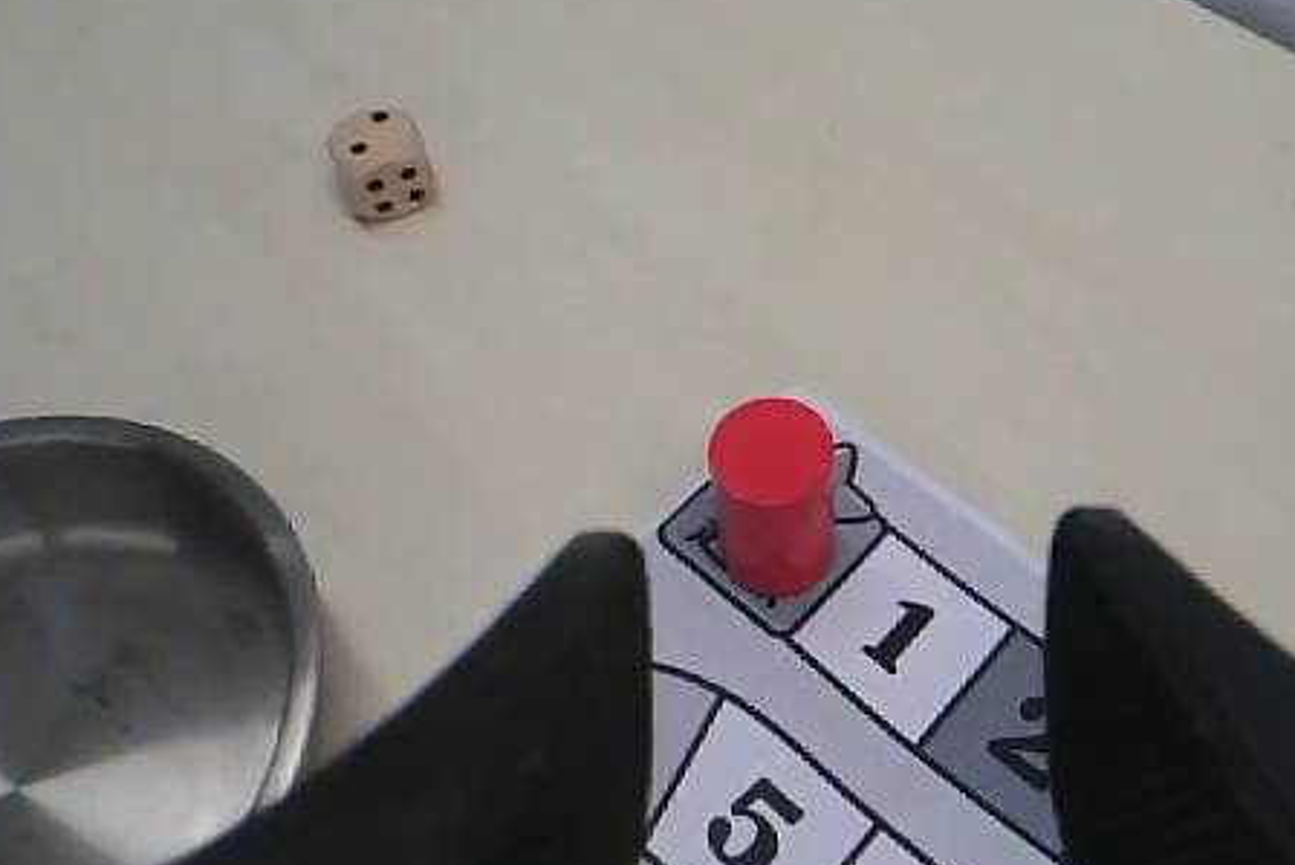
(1) How wide is the die at (380,160), so I know how far to open the claw? No need to be exact.
Solution: 3 centimeters
(2) From this vantage point, how far off is the die at (380,160)? No need to be exact.
Solution: 49 centimeters
